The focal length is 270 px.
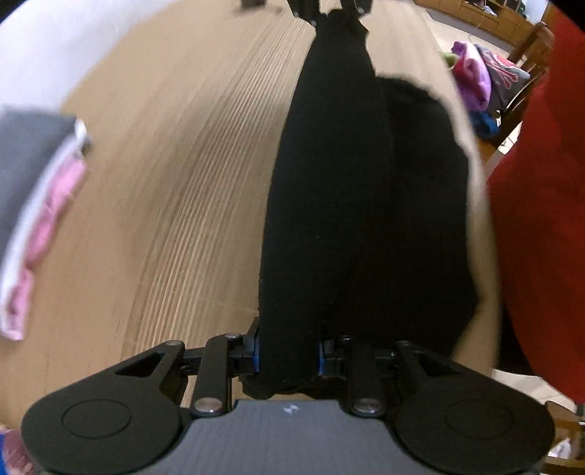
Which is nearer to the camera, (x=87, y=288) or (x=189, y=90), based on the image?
(x=87, y=288)

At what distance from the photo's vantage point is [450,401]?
0.169ft

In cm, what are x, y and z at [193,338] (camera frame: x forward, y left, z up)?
(20.7, 8.0, -7.1)

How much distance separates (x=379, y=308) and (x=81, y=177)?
15.73 inches

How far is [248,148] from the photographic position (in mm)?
272

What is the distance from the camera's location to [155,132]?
0.972 ft

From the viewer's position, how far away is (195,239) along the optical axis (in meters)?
0.237

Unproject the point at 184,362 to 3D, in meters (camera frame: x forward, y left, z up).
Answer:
(0.087, 0.038, -0.040)

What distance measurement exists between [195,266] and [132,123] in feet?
0.845

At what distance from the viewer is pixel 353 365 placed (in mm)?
78

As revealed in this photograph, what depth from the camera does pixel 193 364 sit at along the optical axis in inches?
3.49

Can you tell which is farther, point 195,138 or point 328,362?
point 195,138

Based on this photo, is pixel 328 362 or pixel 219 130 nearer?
pixel 328 362

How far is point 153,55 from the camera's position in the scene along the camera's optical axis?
0.387 m

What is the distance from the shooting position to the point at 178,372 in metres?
0.079

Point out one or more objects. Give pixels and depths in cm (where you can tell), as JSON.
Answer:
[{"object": "wooden table", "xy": [176, 175], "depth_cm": 26.5}, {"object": "black garment", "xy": [347, 205]}]

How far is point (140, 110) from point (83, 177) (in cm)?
13.1

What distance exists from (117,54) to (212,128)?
47.6 centimetres
